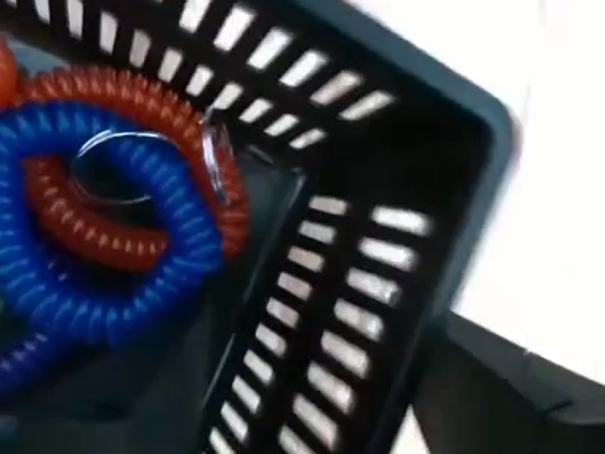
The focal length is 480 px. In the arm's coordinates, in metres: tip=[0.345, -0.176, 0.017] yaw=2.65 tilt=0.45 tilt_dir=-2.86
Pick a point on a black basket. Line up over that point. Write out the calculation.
Black basket: at (265, 395)
Going straight down, the gripper lands at: (297, 308)
Gap right in the image ≈ -0.007 m
Gap up in the image ≈ -0.021 m
Image right, in the arm's axes = (cos(yaw), sin(yaw)) = (cos(2.65), sin(2.65)) = (-0.882, 0.472)
Image up, in the arm's axes = (-sin(yaw), cos(yaw)) = (-0.472, -0.882)
Move = gap right × image right + gap up × image up = -0.007 × (-0.882, 0.472) + (-0.021) × (-0.472, -0.882) = (0.016, 0.015) m
Target = tip + move = (0.345, -0.176) + (0.016, 0.015) = (0.361, -0.161) m
Distance to move = √(0.016² + 0.015²) = 0.022 m
Lined up already (within 0.02 m)? 0.022 ≥ 0.02, so no
